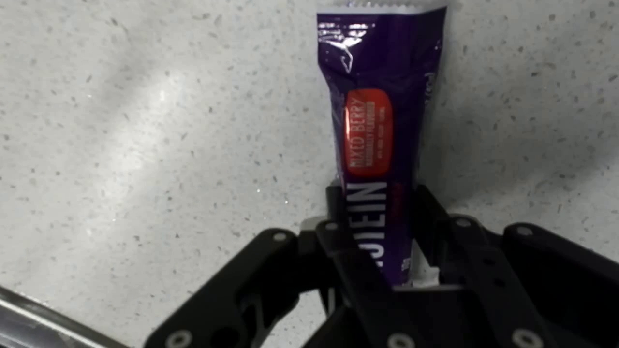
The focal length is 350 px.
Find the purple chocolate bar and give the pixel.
(379, 144)

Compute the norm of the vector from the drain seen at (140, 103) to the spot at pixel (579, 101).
I can't see the drain here.

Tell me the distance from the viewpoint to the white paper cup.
I can't spot any white paper cup.

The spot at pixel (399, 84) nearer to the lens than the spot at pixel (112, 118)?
Yes.

